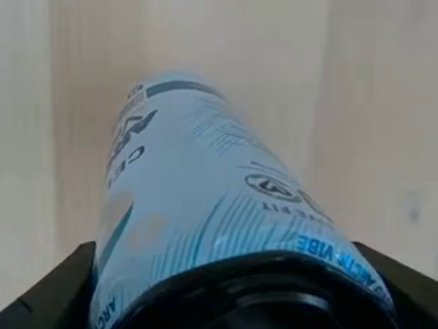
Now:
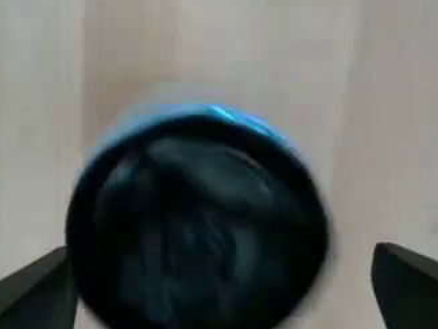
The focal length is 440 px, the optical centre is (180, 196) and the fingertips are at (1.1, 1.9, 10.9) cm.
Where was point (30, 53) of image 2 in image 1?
out of view
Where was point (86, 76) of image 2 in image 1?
[54, 75]
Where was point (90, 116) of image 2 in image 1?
[61, 118]
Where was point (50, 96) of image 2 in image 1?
[17, 97]
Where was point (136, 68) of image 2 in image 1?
[107, 64]
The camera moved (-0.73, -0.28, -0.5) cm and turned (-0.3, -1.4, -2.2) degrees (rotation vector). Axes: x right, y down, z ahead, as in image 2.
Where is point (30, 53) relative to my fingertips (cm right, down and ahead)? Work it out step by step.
Same point in image 1: out of view, so can't triangulate
Depth ≈ 21.7 cm
Right of the camera = (x - centre x) * depth / focal length = (30 - 180) * 21.7 / 440 = -7.4 cm
Down from the camera = (y - centre y) * depth / focal length = (53 - 196) * 21.7 / 440 = -7.1 cm
From the fingertips = (right, down, depth) - fingertips = (-7.4, -7.1, 21.7) - (1.1, 1.9, 10.9) = (-8.5, -9.0, 10.8) cm
Is that point where the fingertips would close? no
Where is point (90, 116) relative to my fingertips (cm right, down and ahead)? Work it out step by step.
Same point in image 1: (61, 118)
Lens distortion: small, but there's too little parallax to triangulate reliably
Depth ≈ 22.8 cm
Right of the camera = (x - centre x) * depth / focal length = (90 - 180) * 22.8 / 440 = -4.7 cm
Down from the camera = (y - centre y) * depth / focal length = (116 - 196) * 22.8 / 440 = -4.1 cm
From the fingertips = (right, down, depth) - fingertips = (-4.7, -4.1, 22.8) - (1.1, 1.9, 10.9) = (-5.8, -6.0, 11.9) cm
Is that point where the fingertips would close? no
